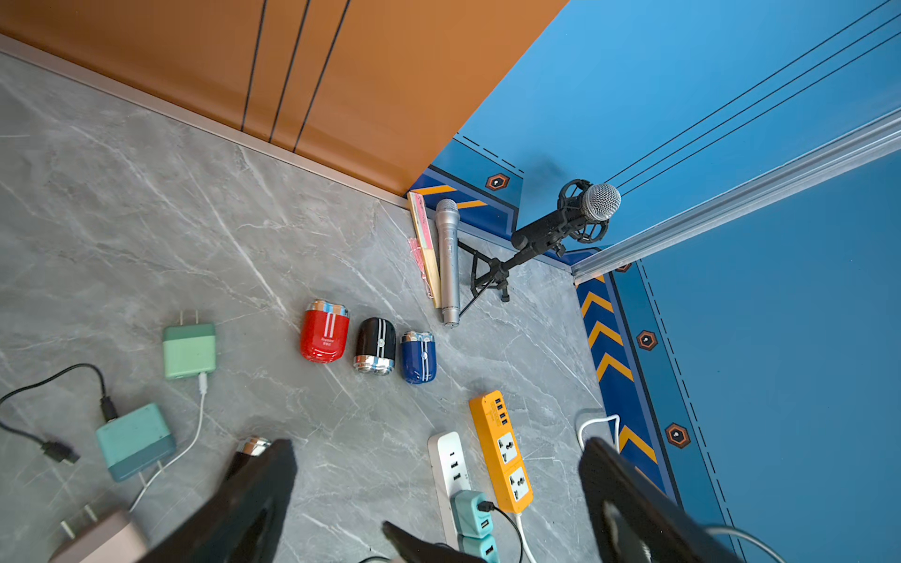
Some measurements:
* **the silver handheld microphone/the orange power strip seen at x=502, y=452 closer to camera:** the orange power strip
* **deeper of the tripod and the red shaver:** the tripod
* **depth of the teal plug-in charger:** 38.0 centimetres
